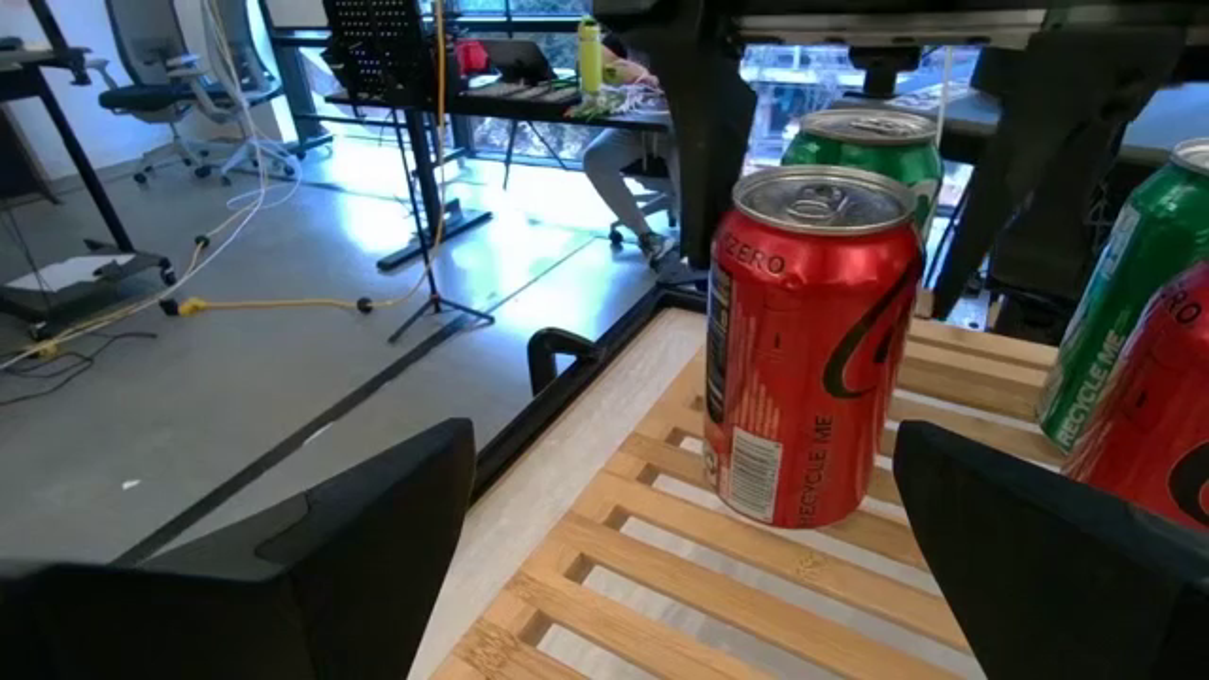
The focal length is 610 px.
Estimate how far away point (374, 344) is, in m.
2.325
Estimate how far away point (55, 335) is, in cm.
245.4
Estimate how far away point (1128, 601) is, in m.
0.061
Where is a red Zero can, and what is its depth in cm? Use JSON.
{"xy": [817, 271], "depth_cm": 17.0}
